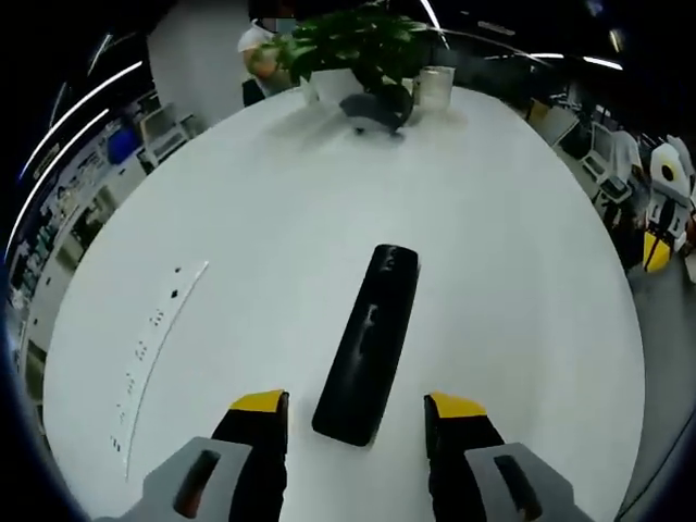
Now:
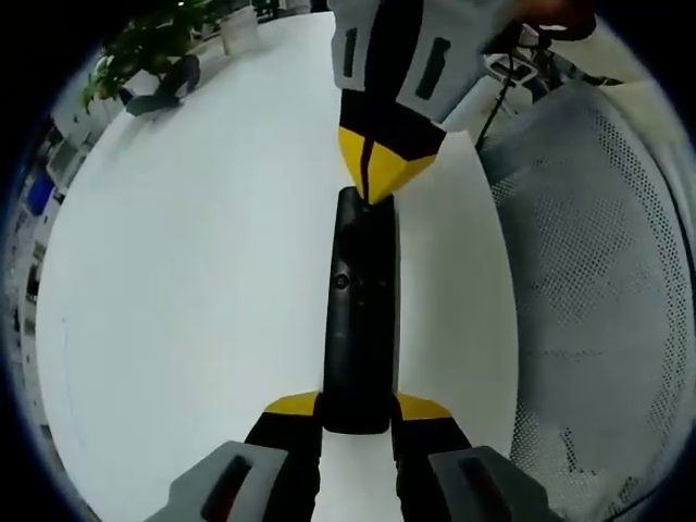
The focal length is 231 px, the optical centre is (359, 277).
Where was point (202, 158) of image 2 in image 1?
[499, 217]
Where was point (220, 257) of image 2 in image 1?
[556, 316]
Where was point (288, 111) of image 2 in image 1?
[544, 210]
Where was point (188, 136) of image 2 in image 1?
[457, 180]
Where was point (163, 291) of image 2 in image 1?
[510, 334]
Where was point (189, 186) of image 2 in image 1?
[502, 240]
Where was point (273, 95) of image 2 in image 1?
[520, 184]
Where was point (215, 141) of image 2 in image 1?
[502, 207]
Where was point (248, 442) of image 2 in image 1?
on the gripper
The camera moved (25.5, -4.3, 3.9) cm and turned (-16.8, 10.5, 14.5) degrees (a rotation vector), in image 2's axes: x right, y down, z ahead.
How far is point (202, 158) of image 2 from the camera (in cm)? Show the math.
Same point in image 1: (499, 217)
Lens distortion: too large to triangulate
Depth by eye ≈ 17.6 cm
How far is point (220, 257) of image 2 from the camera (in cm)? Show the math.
Same point in image 1: (556, 316)
Lens distortion: too large to triangulate
Depth by eye ≈ 14.7 cm
